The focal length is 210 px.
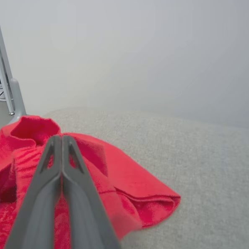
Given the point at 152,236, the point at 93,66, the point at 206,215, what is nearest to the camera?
the point at 152,236

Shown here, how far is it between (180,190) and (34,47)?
637mm

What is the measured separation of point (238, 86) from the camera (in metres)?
0.575

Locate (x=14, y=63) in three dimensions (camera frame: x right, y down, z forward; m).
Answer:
(-0.406, -0.235, 0.714)

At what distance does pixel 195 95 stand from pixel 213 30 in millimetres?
160

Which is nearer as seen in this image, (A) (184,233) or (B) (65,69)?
(A) (184,233)

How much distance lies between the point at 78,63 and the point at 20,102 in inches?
14.20

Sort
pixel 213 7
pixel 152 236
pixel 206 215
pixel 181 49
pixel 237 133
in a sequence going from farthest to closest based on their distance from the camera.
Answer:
pixel 181 49, pixel 213 7, pixel 237 133, pixel 206 215, pixel 152 236

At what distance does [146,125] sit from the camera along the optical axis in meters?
0.322

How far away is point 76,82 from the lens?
0.685 metres

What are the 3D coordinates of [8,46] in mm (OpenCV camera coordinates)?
(-409, -286, 671)

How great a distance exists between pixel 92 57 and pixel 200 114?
0.339m

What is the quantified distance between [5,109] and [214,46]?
95.8 centimetres

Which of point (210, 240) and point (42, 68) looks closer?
point (210, 240)

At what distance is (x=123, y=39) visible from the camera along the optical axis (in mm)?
572

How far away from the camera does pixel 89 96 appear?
2.312ft

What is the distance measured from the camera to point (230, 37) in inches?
20.59

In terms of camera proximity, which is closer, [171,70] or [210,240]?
[210,240]

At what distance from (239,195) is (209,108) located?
0.425m

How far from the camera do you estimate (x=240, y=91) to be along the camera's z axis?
1.903ft

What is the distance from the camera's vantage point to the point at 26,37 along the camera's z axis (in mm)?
632

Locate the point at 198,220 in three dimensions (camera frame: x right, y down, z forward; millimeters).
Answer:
(62, 83, 198)

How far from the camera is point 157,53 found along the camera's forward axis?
57.5 cm
